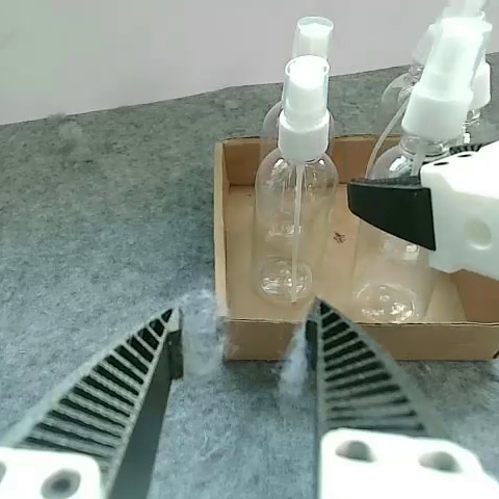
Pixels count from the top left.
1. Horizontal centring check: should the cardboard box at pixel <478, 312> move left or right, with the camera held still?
Left.
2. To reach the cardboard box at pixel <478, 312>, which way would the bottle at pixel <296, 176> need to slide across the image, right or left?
Right.
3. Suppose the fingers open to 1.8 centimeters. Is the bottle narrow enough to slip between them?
No.
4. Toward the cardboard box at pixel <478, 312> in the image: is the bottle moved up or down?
Down.
